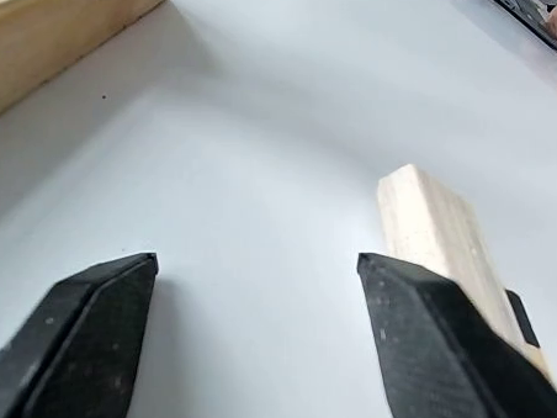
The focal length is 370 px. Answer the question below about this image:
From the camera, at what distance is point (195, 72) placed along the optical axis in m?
0.155

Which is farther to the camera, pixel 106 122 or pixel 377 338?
pixel 106 122

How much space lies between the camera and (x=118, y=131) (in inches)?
4.73

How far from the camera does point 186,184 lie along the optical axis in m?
0.119

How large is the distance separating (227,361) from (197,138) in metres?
0.078

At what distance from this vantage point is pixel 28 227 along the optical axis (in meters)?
0.090

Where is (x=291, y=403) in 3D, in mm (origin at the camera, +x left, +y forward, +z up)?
(-3, 90, -49)

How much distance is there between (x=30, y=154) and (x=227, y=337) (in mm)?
72

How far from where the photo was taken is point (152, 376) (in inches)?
3.20

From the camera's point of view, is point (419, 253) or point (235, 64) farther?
point (235, 64)

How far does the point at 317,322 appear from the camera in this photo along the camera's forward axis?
0.355 ft

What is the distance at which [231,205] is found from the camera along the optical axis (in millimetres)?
122

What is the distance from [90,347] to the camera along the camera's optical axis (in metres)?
0.063

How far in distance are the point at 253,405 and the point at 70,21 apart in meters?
0.121

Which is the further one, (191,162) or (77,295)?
(191,162)

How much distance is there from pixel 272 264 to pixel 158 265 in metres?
0.035

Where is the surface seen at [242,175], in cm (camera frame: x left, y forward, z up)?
(1.3, 13.2, 1.2)

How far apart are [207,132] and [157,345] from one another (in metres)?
0.079

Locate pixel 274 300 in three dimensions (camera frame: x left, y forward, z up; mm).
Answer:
(1, 107, -27)

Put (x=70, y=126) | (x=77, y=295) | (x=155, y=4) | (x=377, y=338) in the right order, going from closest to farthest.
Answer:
(x=77, y=295) → (x=377, y=338) → (x=70, y=126) → (x=155, y=4)

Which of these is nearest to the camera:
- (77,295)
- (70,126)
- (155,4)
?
(77,295)

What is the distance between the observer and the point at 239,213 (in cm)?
12.1

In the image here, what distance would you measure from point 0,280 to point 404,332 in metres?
0.087
